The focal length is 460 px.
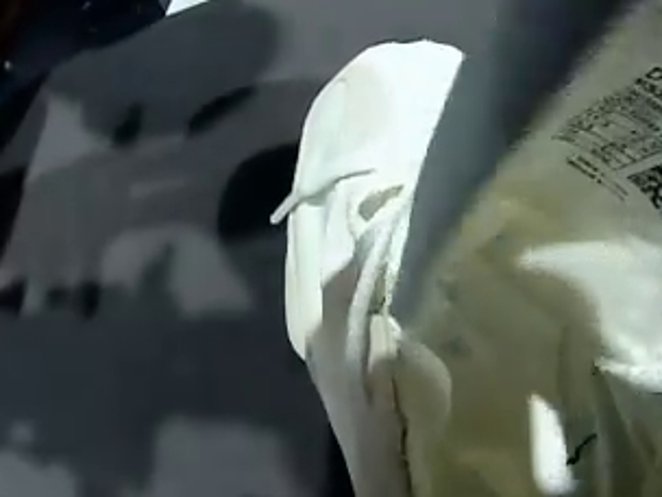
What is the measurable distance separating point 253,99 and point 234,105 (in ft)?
0.04

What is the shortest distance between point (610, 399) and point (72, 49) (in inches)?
104.24

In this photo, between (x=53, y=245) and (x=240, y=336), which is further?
(x=53, y=245)

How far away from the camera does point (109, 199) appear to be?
0.810ft

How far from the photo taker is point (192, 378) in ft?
0.62

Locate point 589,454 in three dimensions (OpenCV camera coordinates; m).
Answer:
(0.087, 0.068, 0.127)

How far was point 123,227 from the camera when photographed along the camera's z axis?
234 millimetres

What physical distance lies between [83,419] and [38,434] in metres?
0.04

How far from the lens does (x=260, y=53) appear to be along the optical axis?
26.8cm

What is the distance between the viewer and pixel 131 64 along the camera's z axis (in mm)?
304

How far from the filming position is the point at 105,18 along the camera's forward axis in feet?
6.68

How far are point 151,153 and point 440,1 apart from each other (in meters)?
0.20

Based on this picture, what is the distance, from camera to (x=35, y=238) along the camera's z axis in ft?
0.84

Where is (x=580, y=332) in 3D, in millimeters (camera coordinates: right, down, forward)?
(83, 26, 136)

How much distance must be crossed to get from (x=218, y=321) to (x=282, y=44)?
0.17m

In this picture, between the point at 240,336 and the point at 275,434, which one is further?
the point at 240,336

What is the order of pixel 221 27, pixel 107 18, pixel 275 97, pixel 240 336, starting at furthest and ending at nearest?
pixel 107 18, pixel 221 27, pixel 275 97, pixel 240 336

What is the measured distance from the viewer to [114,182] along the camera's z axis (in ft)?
0.83

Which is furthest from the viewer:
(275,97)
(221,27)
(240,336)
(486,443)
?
(221,27)

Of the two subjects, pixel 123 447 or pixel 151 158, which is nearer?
pixel 123 447

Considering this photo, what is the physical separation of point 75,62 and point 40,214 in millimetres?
163

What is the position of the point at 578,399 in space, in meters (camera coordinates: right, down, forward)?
(0.083, 0.049, 0.133)

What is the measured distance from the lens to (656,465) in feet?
0.38
